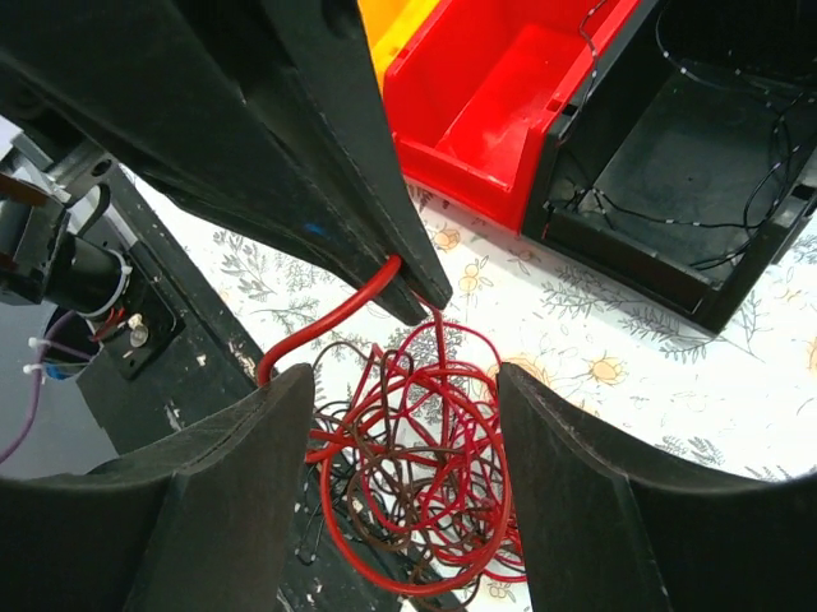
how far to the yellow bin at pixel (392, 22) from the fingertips ~39.8cm
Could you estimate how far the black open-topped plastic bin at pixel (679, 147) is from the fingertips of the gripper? ~26.5cm
